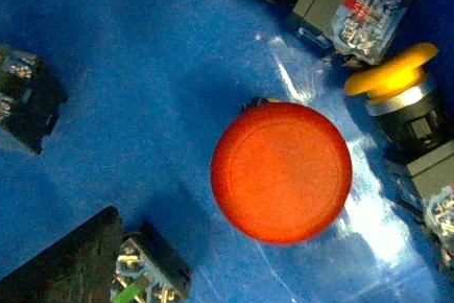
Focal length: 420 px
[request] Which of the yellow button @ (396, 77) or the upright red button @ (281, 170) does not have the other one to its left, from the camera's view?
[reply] the upright red button
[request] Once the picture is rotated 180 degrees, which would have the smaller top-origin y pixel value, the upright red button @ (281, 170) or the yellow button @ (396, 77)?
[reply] the upright red button
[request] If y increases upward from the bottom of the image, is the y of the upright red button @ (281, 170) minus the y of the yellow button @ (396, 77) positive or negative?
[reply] negative
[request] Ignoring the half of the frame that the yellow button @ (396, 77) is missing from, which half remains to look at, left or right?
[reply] right
